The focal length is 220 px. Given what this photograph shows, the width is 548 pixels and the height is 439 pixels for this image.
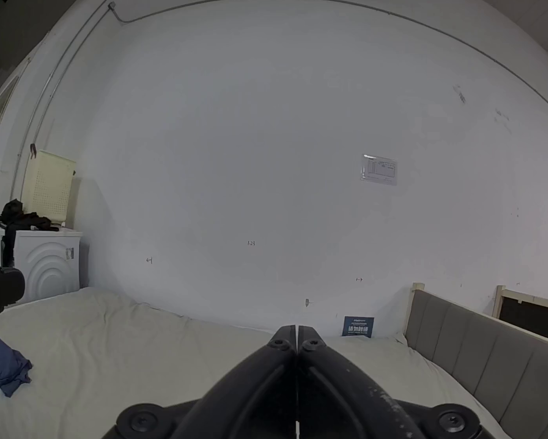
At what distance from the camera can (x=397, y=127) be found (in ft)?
3.893

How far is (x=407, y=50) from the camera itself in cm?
123.3

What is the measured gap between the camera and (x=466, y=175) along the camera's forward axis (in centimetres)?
111.2

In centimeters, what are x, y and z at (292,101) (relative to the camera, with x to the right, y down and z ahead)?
(9.7, -72.8, 126.1)

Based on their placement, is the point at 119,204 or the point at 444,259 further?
the point at 119,204

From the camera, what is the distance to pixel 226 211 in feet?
4.055

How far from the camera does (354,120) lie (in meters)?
1.216

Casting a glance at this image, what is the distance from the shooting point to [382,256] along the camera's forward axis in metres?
1.129

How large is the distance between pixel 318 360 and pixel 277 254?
1.123 meters

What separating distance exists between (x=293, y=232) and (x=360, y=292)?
501mm

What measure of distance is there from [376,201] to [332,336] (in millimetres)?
804

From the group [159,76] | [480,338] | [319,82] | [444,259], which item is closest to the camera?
[480,338]

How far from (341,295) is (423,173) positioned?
900mm

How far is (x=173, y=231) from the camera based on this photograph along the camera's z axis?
49.49 inches

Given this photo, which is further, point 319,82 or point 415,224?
point 319,82

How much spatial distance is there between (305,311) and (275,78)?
144.6 cm

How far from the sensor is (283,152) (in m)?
1.236

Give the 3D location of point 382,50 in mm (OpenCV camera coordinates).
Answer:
(774, -1305, 1247)

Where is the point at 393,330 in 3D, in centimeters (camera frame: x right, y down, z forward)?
(69.4, 65.7, 107.3)

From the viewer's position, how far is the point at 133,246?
127.7cm

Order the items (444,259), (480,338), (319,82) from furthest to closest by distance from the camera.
1. (319,82)
2. (444,259)
3. (480,338)

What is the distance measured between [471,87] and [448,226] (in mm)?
1322
